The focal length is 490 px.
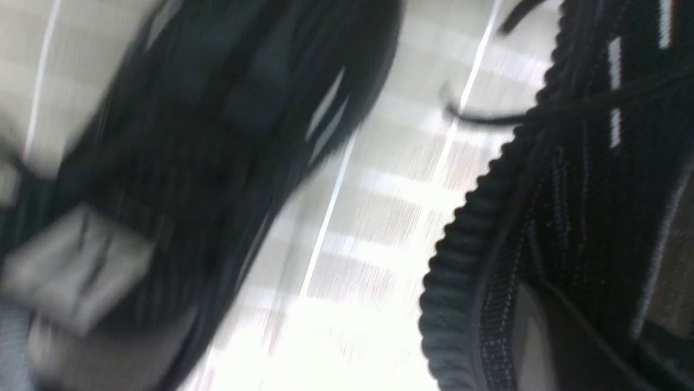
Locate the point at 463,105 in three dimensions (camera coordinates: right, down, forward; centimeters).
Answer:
(5.3, -5.0, 24.8)

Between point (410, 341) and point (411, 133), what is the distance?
0.361ft

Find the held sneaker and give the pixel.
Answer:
(542, 233)

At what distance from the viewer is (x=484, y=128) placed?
0.250 metres

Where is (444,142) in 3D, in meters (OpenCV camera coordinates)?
(0.044, -0.032, 0.250)

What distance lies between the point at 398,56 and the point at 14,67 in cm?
18.1

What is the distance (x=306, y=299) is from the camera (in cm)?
25.6

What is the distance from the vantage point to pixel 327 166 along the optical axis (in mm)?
247

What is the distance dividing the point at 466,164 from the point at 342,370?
127 mm

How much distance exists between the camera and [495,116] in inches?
9.81

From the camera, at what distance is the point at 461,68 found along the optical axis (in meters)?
0.245

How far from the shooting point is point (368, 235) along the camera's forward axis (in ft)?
0.832

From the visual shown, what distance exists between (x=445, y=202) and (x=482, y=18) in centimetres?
9.2

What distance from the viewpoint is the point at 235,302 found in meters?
0.253

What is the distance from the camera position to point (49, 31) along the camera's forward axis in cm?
22.8
